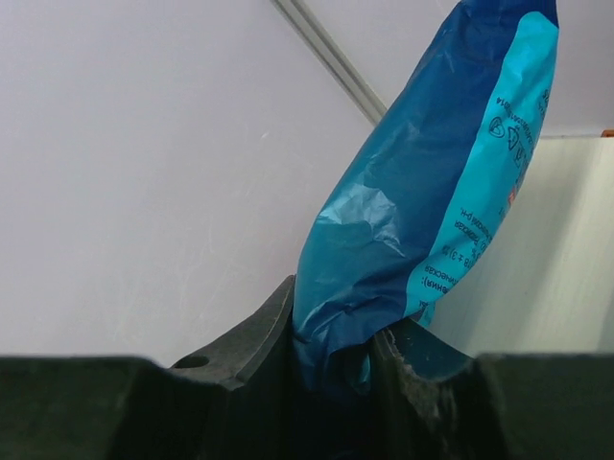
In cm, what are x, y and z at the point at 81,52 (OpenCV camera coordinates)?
(-26.8, -21.1, 50.8)

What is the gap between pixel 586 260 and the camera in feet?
0.67

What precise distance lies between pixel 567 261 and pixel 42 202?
53.9 cm

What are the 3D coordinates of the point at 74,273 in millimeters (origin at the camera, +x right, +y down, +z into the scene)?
(-291, 55, 535)

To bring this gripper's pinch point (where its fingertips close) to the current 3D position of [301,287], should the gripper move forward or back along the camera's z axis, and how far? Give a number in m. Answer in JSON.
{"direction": "back", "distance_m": 0.051}

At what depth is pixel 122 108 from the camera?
1.787ft

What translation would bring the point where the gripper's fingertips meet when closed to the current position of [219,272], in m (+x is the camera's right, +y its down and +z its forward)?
(-0.145, 0.047, 0.513)

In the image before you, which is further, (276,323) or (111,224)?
(111,224)

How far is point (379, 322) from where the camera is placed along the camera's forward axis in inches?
3.75

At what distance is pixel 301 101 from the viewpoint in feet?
2.35

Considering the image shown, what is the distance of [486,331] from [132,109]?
510 mm

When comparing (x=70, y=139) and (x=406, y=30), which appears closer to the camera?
(x=70, y=139)

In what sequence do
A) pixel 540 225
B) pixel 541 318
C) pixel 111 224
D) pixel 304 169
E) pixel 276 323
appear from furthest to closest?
1. pixel 304 169
2. pixel 111 224
3. pixel 540 225
4. pixel 541 318
5. pixel 276 323

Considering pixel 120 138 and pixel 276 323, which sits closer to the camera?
pixel 276 323

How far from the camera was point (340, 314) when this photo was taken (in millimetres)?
94

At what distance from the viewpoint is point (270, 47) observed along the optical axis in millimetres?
664

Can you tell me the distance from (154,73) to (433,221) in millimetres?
560

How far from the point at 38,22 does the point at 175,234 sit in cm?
29.2

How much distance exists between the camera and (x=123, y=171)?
1.823 ft

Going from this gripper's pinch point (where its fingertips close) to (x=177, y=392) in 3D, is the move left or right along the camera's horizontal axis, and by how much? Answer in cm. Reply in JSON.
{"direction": "left", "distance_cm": 2.1}

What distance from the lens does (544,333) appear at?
19.9 centimetres

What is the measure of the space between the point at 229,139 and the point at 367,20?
0.28m

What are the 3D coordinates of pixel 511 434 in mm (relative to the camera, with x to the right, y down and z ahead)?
(16, 16, 30)

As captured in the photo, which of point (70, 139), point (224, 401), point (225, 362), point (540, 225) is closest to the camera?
point (224, 401)

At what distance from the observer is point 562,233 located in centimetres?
21.8

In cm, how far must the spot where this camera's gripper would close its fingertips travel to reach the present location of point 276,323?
5.2

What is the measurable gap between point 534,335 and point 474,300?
0.04 metres
